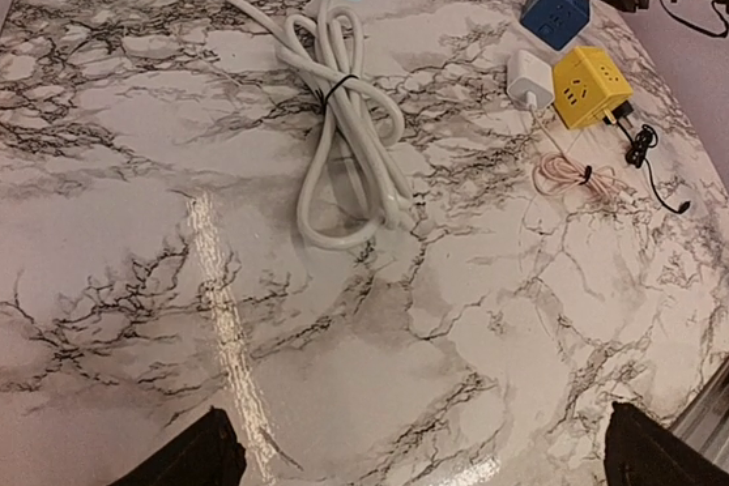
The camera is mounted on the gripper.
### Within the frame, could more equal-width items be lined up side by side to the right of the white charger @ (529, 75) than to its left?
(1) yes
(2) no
2

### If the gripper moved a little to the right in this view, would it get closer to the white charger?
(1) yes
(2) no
1

